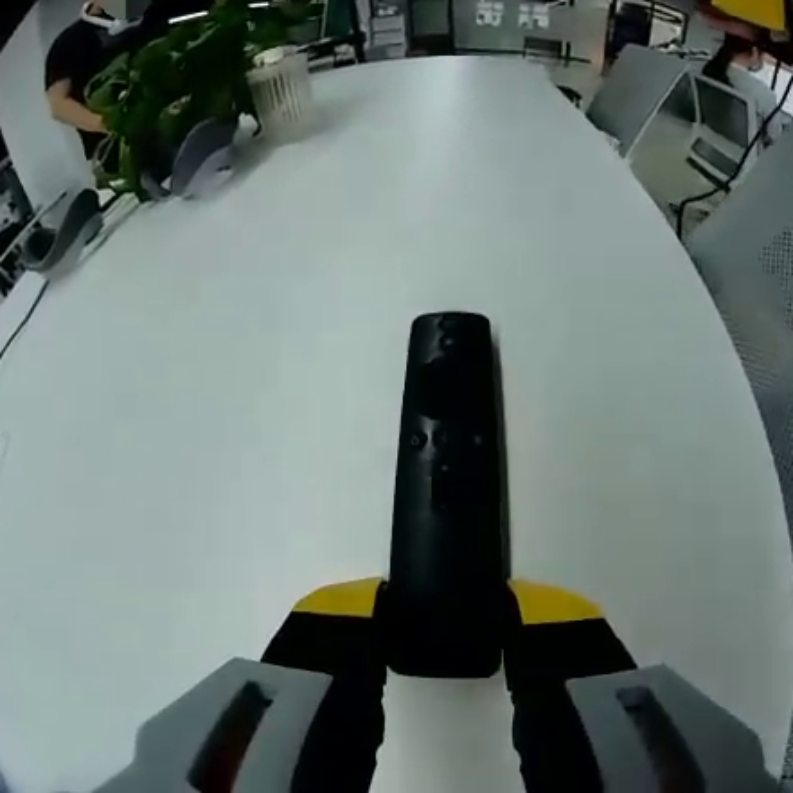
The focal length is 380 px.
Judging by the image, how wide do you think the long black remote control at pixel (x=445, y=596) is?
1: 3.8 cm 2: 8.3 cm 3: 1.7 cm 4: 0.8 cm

1

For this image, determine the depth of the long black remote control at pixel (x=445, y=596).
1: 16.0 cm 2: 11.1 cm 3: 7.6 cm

2

